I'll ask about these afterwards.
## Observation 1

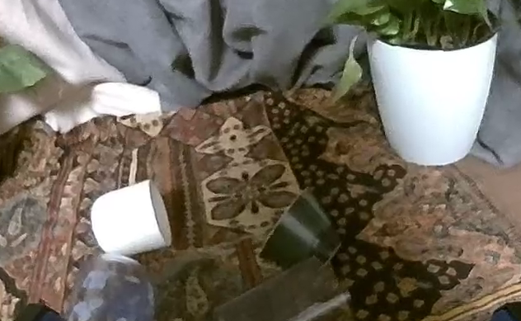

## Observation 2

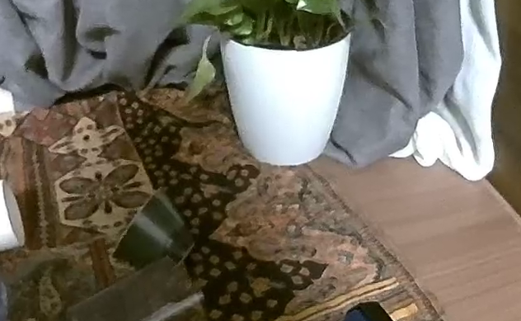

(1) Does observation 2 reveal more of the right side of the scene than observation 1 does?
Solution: Yes.
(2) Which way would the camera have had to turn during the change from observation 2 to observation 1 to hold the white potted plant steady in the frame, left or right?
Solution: Right.
